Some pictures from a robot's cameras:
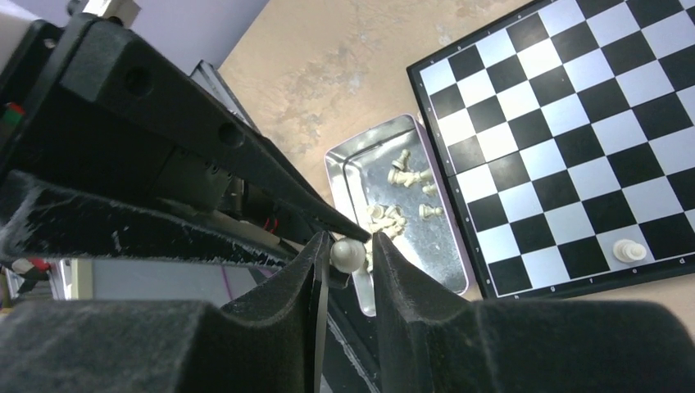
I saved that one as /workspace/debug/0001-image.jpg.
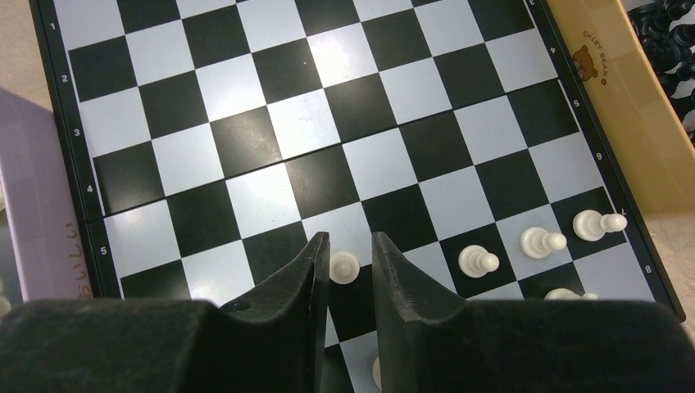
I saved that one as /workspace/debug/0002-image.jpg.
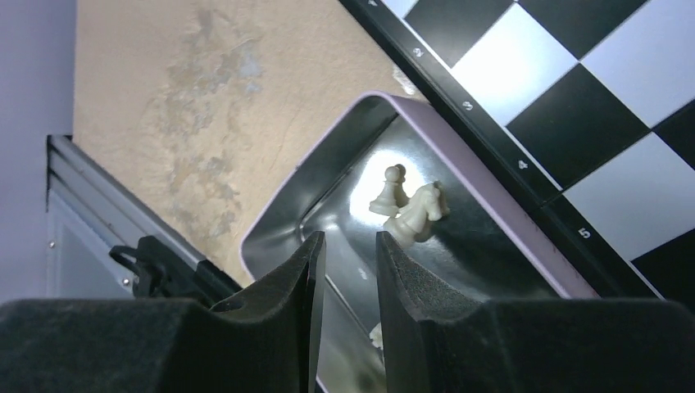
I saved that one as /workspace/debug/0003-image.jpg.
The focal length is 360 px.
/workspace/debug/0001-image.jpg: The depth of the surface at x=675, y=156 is twenty-nine centimetres.
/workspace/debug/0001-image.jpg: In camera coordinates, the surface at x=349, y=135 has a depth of forty-six centimetres.
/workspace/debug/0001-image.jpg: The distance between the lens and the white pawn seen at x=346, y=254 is fifteen centimetres.
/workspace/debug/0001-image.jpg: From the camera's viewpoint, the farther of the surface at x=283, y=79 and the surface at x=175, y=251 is the surface at x=283, y=79.
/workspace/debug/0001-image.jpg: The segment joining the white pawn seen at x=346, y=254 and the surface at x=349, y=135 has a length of thirty-two centimetres.
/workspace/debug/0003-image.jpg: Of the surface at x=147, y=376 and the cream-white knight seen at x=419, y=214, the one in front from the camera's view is the surface at x=147, y=376.
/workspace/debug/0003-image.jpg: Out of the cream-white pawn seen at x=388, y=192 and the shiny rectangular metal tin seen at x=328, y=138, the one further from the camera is the cream-white pawn.
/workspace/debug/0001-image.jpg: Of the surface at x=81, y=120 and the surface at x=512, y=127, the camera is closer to the surface at x=81, y=120.
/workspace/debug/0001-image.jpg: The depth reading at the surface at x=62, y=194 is nine centimetres.
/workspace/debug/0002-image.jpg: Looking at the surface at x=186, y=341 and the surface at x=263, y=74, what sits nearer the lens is the surface at x=186, y=341.
